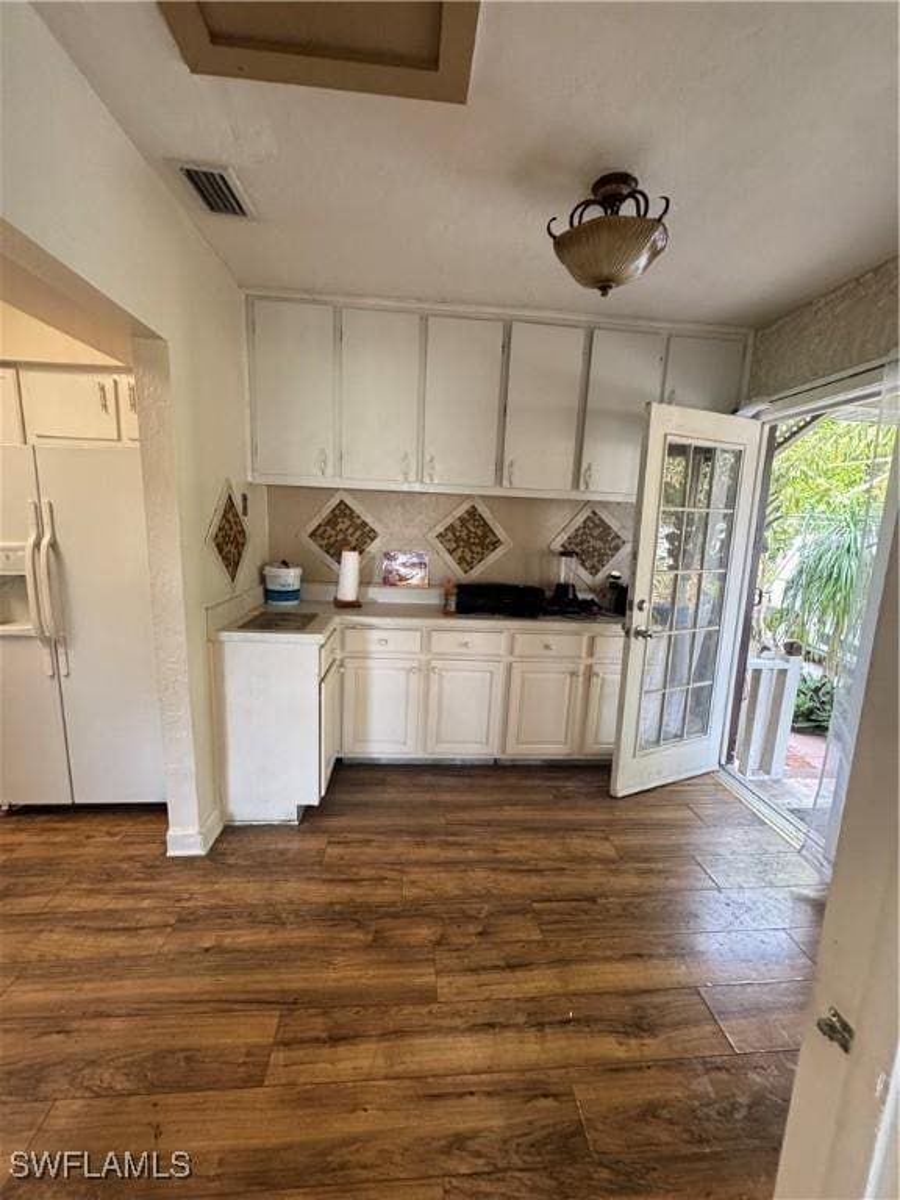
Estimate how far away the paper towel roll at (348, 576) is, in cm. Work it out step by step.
Edges: (352, 550), (346, 603)
True size ≈ 31.3 cm
Size in the image = √((352 − 346)² + (603 − 550)²) = 53 px
Focal length ≈ 480 px
Depth = focal length × true size / size in the image = 480 × 31.3 / 53 = 283.5 cm
